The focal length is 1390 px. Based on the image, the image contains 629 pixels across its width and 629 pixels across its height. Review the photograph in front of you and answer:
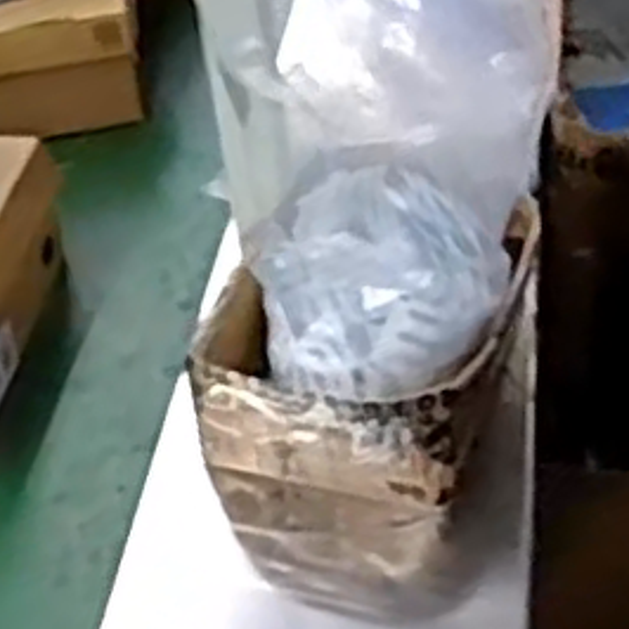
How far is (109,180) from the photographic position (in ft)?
3.87

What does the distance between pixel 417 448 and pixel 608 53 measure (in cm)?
52.9

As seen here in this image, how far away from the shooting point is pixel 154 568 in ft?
5.30

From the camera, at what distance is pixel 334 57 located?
1.17 metres

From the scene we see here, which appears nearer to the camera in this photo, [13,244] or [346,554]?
[346,554]

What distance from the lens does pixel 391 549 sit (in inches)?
33.26

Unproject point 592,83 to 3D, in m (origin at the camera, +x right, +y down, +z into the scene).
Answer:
(0.233, -0.193, 1.149)

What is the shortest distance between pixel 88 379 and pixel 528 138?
0.40m

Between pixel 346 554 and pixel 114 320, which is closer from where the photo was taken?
pixel 346 554

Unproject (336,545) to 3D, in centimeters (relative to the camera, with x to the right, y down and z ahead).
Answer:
(1.4, 13.9, 85.7)

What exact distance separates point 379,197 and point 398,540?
0.708ft

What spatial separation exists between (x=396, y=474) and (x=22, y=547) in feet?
0.85

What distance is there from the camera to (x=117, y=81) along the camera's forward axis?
118.8 cm

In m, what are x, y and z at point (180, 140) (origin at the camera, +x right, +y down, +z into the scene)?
(-0.115, -0.149, 1.187)

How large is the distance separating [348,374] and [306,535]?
0.11m

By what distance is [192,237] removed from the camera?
1081 millimetres

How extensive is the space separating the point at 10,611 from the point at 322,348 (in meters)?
0.25

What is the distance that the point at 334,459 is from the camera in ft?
2.70

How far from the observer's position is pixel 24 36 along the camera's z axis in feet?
3.80

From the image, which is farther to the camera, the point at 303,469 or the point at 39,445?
the point at 39,445

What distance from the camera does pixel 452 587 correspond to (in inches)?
33.32
